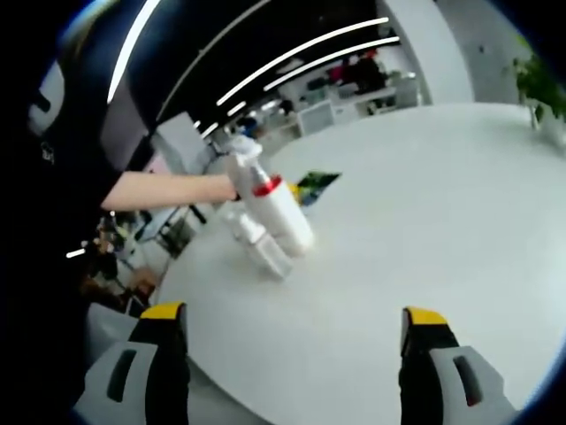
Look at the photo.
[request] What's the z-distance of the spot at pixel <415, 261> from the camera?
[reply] 18.9 centimeters
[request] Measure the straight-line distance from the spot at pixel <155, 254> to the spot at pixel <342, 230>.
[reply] 177.7 centimeters
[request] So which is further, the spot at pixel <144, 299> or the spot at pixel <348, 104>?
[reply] The spot at pixel <348, 104>
